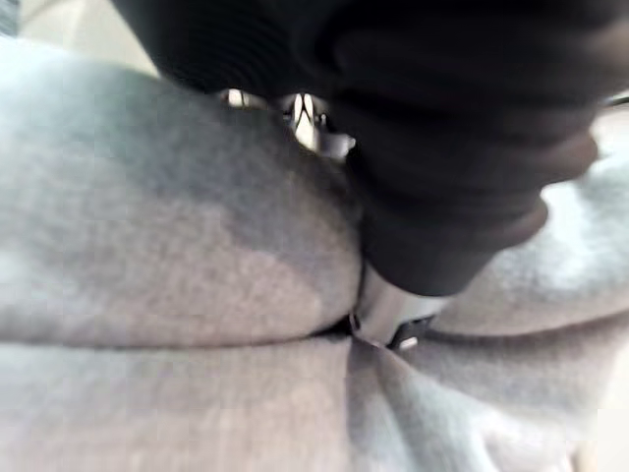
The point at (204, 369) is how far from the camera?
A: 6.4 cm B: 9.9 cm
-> A
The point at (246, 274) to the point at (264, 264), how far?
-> 0.5 cm
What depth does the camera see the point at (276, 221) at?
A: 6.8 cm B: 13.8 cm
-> A
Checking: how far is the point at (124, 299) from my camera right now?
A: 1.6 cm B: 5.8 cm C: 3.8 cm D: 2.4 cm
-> B
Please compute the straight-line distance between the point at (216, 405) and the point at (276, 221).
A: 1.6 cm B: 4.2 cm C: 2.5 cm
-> B
